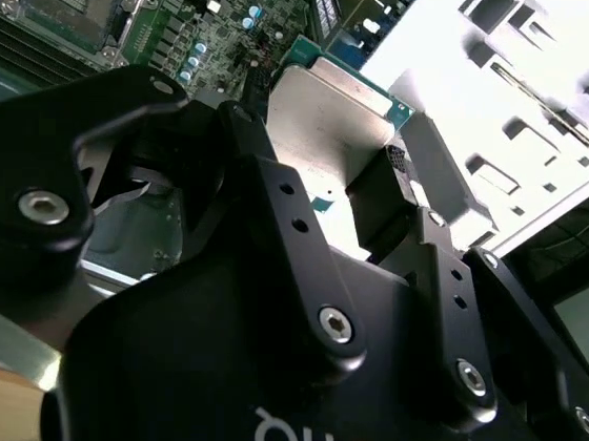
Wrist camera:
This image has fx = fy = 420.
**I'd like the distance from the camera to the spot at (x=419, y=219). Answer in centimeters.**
12.4 cm.

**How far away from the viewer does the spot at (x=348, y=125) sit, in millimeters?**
152 mm.

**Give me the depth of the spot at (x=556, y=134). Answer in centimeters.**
39.2 cm.

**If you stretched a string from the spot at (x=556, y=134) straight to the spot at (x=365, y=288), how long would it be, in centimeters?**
39.2 cm.

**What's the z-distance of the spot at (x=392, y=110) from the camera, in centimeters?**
15.7 cm.

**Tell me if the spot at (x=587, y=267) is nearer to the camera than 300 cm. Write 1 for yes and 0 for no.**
1

